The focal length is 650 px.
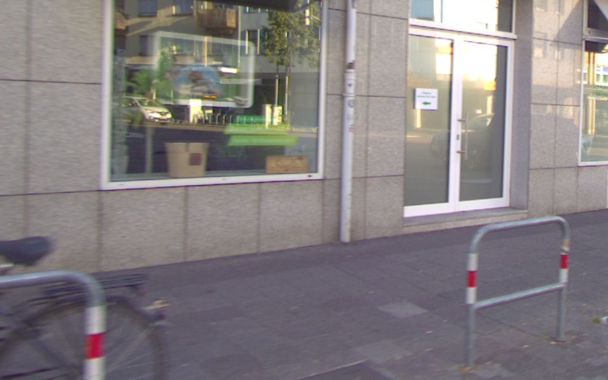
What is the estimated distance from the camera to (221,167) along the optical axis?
706 centimetres

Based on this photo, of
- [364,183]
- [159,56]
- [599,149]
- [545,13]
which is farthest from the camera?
[599,149]

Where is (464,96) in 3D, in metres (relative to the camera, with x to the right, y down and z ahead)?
(2.08, -1.17, 8.28)

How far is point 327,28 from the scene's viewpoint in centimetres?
678

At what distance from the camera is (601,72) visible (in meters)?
9.11

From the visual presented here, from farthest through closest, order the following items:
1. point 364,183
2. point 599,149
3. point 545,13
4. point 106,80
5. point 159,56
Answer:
point 599,149, point 545,13, point 364,183, point 159,56, point 106,80

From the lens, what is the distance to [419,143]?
7977 millimetres

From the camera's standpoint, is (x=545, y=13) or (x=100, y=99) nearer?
(x=100, y=99)

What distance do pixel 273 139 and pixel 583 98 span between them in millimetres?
4954

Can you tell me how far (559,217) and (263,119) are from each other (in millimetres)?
4074

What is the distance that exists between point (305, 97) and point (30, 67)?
2.71m

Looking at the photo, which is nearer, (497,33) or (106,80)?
(106,80)

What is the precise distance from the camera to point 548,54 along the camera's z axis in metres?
8.48

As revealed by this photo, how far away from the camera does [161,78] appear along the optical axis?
6.07m

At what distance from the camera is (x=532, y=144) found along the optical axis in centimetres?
852

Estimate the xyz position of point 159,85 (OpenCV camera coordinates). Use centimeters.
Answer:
(-128, -91, 616)

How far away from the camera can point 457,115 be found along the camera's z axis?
323 inches

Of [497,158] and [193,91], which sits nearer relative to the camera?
[193,91]

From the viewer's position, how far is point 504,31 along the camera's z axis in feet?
27.6

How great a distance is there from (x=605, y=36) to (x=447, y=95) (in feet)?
9.95

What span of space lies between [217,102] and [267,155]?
4.98 feet

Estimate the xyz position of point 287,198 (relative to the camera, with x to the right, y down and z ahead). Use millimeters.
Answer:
(-147, 83, 6812)

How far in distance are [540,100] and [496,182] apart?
1.31 meters
